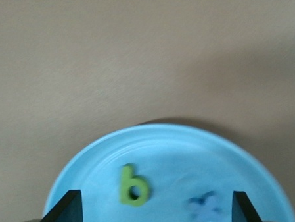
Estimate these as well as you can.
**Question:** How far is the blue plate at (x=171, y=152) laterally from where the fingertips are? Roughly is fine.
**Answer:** 1 cm right

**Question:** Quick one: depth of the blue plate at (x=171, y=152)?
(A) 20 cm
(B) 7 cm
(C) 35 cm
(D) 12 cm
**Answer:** A

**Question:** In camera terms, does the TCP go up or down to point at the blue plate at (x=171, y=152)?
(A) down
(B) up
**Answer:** B

